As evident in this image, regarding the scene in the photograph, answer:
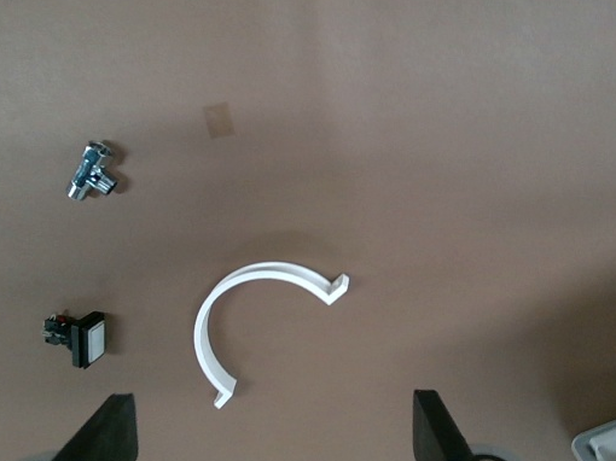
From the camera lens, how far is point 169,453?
1.782 ft

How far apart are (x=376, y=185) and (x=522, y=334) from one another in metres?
0.214

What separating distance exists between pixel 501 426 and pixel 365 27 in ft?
1.409

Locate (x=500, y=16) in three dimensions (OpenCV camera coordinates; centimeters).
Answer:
(15.9, -17.7, 38.2)

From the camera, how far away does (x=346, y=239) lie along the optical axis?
0.450 meters

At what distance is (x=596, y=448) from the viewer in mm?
475

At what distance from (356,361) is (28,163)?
1.252 ft

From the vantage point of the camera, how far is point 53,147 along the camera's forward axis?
441 millimetres

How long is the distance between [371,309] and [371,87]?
21.4cm

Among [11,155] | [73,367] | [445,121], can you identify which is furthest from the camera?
[73,367]

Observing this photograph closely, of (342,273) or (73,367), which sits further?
(73,367)

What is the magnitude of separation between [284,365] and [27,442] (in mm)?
331

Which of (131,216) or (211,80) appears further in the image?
(131,216)

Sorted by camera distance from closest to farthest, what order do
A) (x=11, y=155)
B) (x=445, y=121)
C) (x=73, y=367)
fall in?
(x=445, y=121) < (x=11, y=155) < (x=73, y=367)

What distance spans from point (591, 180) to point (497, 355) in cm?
19.3

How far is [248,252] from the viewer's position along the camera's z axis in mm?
461

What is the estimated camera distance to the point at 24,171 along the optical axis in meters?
0.450

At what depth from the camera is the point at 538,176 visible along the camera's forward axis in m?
0.420

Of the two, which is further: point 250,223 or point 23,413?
point 23,413

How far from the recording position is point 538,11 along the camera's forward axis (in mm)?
379

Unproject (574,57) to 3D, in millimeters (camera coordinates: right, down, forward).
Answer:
(223, -145, 388)

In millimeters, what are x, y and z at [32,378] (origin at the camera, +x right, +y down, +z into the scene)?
(-311, 167, 525)

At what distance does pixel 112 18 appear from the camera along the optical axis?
402 millimetres
